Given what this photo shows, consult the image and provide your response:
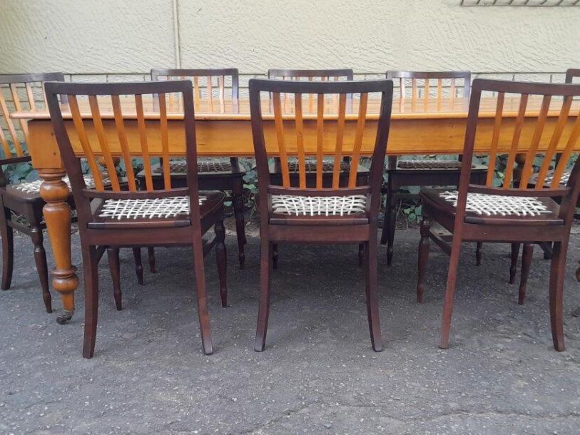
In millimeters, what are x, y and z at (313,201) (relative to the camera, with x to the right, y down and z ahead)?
(92, -61, 2481)

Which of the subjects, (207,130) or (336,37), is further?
(336,37)

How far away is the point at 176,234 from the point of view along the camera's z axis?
92.7 inches

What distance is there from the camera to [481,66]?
4464 mm

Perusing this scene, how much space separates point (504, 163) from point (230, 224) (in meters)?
1.95

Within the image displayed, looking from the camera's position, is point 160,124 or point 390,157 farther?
point 390,157

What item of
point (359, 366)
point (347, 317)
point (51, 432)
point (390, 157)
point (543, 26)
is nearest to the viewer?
point (51, 432)

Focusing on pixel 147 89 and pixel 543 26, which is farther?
pixel 543 26

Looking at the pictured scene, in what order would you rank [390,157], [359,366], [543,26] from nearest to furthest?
1. [359,366]
2. [390,157]
3. [543,26]

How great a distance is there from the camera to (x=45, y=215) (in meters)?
2.61

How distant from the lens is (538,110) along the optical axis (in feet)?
8.06

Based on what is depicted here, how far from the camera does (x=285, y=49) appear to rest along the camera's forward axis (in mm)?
4470

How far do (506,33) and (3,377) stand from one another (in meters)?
3.76

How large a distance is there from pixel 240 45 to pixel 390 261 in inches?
76.8

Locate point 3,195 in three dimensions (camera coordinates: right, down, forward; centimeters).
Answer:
(-130, -10, 297)

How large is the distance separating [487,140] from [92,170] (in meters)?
1.49

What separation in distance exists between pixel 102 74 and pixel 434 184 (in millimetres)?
2531

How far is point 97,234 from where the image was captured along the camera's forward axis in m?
2.34

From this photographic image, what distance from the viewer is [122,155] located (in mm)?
2361

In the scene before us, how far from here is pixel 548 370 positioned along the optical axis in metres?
2.20

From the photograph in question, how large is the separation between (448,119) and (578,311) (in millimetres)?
1034

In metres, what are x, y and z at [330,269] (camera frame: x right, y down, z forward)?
(0.22, 0.28, 3.39)

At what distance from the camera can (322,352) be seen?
2.39 metres
